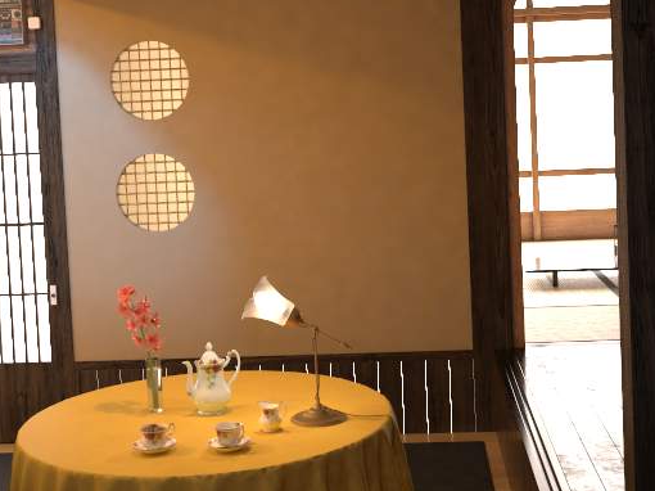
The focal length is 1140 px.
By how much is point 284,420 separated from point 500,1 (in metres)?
2.79

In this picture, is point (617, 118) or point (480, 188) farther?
point (480, 188)

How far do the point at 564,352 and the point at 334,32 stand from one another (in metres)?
2.03

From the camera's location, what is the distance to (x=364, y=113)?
19.5ft

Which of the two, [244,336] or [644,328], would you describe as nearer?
[644,328]

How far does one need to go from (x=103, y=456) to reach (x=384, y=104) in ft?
9.26

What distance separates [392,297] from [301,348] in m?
0.56

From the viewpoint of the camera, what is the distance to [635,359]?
2.08 metres

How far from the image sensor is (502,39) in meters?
5.83

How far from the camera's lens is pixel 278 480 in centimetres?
351

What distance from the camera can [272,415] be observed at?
12.7ft

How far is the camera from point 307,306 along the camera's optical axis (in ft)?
20.0

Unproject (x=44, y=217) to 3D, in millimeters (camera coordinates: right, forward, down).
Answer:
(-1522, 6144, -151)

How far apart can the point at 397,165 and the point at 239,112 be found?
34.5 inches

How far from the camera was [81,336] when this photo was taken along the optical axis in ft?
20.3

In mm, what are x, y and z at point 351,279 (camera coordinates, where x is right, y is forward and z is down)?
(126, 6051, 178)

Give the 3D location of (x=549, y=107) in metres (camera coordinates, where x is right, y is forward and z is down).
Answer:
(2.78, 14.14, -1.73)

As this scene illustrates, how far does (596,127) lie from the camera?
1415cm

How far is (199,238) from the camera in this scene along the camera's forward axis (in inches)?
239

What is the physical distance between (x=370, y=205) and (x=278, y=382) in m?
1.70

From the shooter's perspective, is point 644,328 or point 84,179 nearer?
point 644,328
